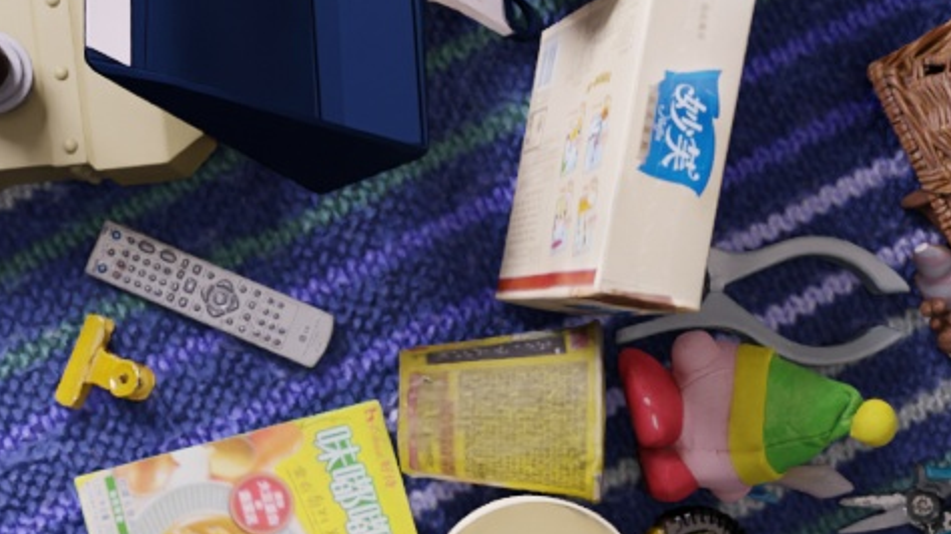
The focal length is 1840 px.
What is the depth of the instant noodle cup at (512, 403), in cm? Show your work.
Edges: (396, 413), (605, 413)
Real size ≈ 11.2 cm
Size in the image = 605 − 396 = 209 px
Distance from the camera = focal length × real size ÷ size in the image = 1840 × 11.2 ÷ 209 = 98.6 cm
